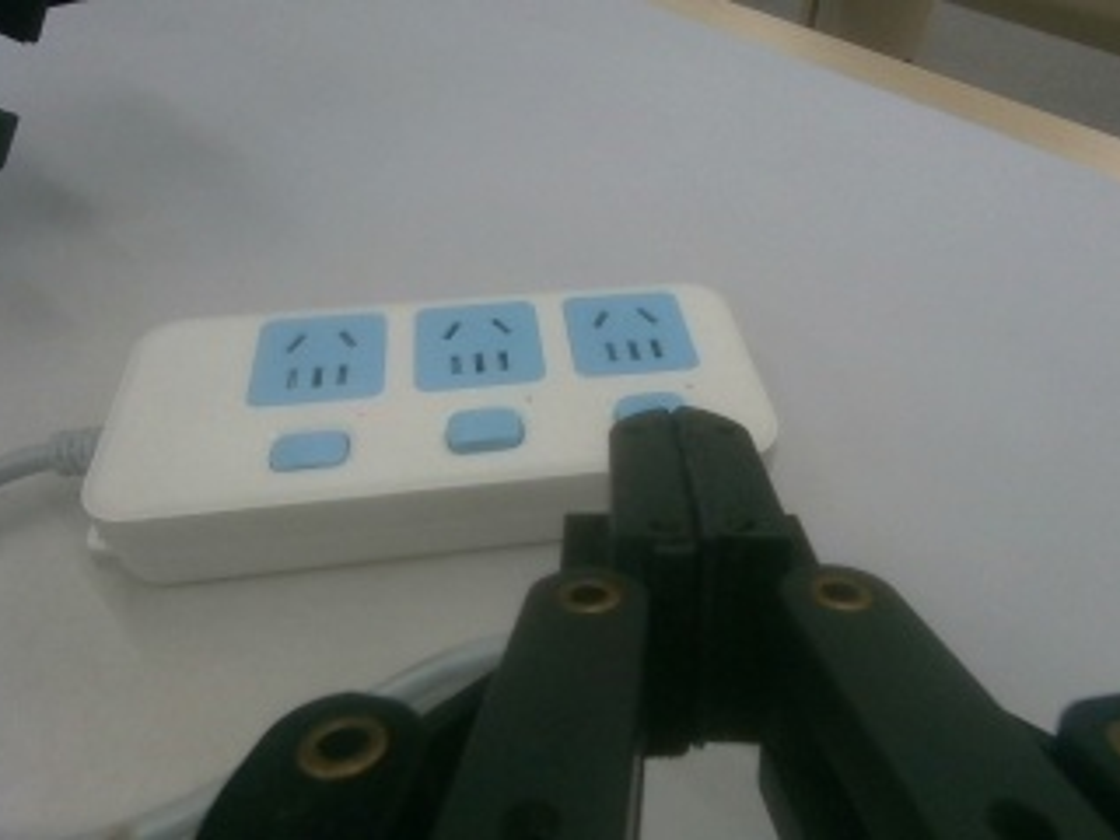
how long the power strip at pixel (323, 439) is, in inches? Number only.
6.4
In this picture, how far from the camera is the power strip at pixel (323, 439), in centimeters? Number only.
18.2
